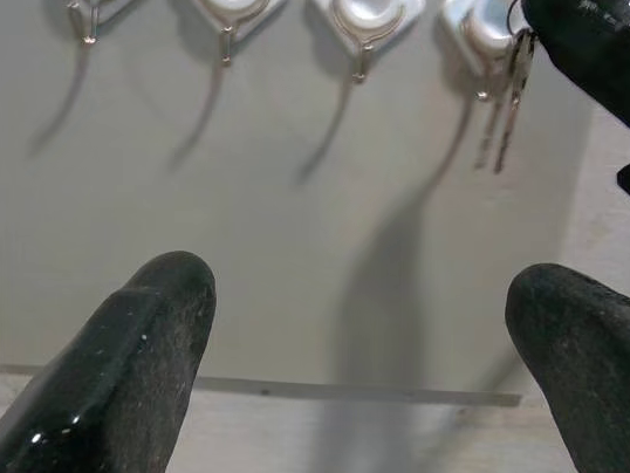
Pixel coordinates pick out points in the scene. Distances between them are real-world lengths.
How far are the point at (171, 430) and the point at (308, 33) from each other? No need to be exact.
around 20 cm
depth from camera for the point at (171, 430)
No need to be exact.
around 8 cm
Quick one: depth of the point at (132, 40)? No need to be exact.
around 22 cm
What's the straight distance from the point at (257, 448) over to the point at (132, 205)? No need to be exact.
around 16 cm
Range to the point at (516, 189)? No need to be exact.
around 25 cm
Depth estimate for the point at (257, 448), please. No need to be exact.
around 28 cm
